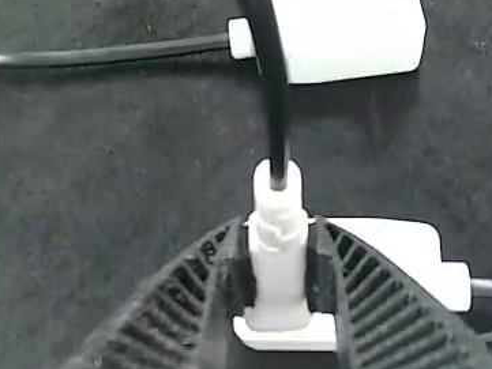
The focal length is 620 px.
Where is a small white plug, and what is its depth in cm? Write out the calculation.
Pixel: (280, 218)
Edge pixels: (248, 246), (305, 246)
Size in pixels = 305 − 248 = 57 px
Actual size ≈ 1.1 cm
Distance from the camera = focal length × actual size ÷ size in pixels = 620 × 1.1 ÷ 57 = 12.0 cm
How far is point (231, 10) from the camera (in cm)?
20.0
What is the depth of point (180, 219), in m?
0.171
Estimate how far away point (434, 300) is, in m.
0.104
